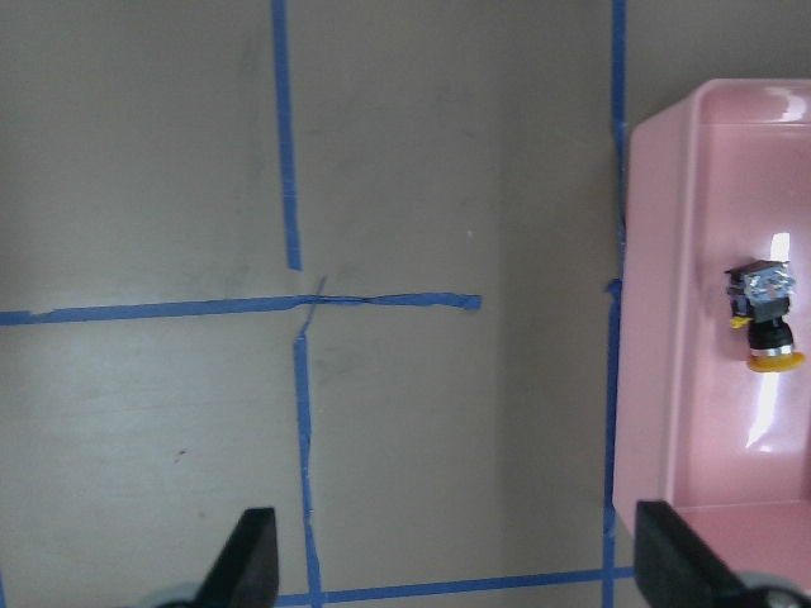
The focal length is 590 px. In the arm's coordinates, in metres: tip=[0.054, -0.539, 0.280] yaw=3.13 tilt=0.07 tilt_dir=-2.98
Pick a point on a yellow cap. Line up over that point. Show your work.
Yellow cap: at (783, 361)
Going straight down, the gripper lands at: (402, 350)
Offset right in the image ~ 0.272 m
Offset up in the image ~ -0.014 m
Image right, in the arm's axes = (cos(yaw), sin(yaw)) = (cos(3.13), sin(3.13)) = (-1.000, 0.012)
Image up, in the arm's axes = (-sin(yaw), cos(yaw)) = (-0.012, -1.000)
Move = offset right * image right + offset up * image up = 0.272 * (-1.000, 0.012) + (-0.014) * (-0.012, -1.000) = (-0.272, 0.017) m
Target = tip + move = (0.054, -0.539) + (-0.272, 0.017) = (-0.218, -0.522) m
Distance to move = sqrt((-0.272)**2 + 0.017**2) = 0.273 m
Lined up to begin with (within 0.02 m)? 0.273 >= 0.02, so no
